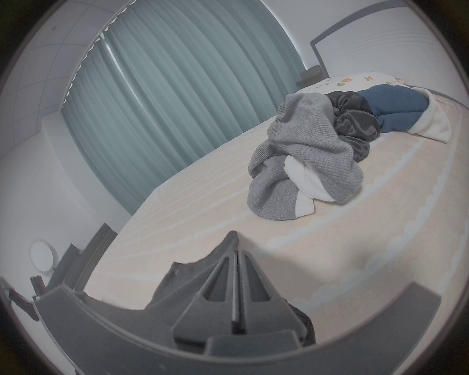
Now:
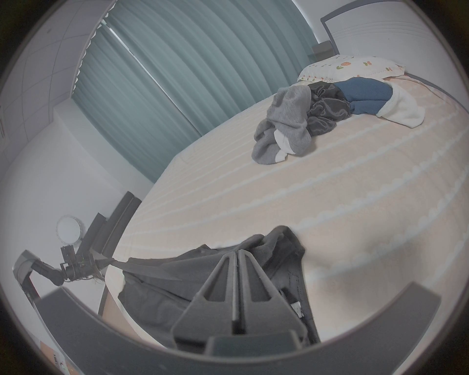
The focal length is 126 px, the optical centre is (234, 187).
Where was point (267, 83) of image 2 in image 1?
[254, 112]
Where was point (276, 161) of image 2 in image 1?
[297, 215]
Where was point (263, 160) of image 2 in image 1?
[270, 211]
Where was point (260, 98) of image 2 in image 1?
[248, 127]
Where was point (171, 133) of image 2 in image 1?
[153, 163]
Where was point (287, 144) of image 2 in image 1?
[315, 183]
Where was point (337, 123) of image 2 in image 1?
[370, 145]
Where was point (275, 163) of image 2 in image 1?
[295, 220]
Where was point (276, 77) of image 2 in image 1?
[265, 105]
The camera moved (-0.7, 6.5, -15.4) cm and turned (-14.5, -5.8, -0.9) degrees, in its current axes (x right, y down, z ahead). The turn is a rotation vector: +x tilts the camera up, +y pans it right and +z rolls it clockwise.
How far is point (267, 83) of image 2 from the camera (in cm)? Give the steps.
Same point in image 1: (254, 112)
Lens distortion: too large to triangulate
Depth by eye ~ 94.5 cm
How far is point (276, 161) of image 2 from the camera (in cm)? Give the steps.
Same point in image 1: (297, 215)
Lens distortion: too large to triangulate
Depth by eye ~ 30.2 cm
